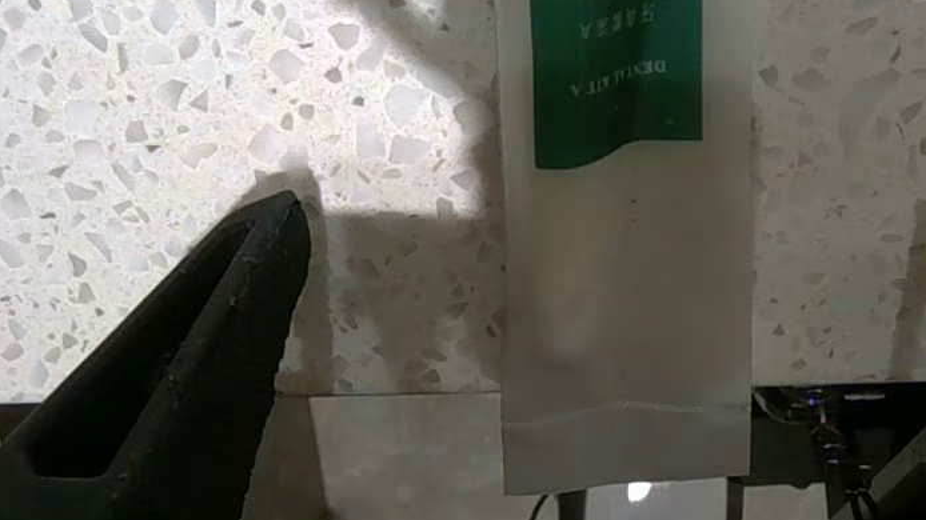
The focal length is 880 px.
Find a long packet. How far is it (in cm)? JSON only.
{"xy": [619, 183], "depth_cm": 13.3}
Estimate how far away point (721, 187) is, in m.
0.133
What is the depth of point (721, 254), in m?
0.138
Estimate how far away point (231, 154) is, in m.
0.133
